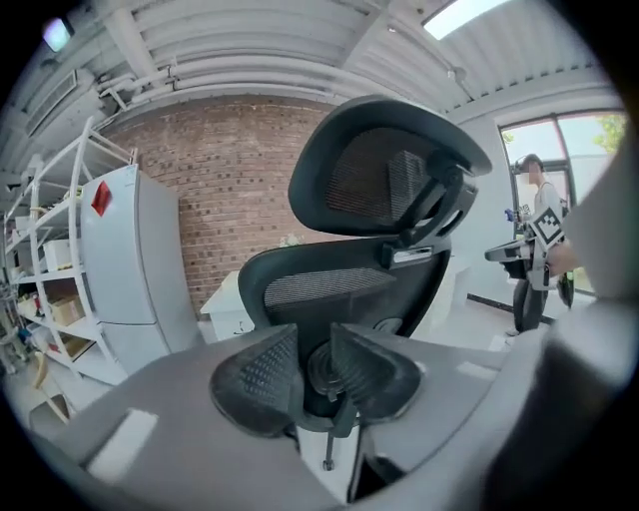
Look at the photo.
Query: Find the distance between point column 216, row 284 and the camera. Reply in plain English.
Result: It's about 116.4 cm away.
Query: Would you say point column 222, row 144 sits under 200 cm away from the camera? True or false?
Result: True.
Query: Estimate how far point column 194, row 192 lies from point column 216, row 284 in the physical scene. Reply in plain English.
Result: approx 82.4 cm
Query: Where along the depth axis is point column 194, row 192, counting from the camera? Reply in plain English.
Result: Around 101.5 cm.
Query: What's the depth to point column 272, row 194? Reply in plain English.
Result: 123.8 cm.
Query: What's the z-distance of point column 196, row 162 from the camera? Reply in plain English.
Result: Its depth is about 97.8 cm.
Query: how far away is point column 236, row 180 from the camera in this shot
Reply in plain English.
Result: Point column 236, row 180 sits about 112.2 cm away.
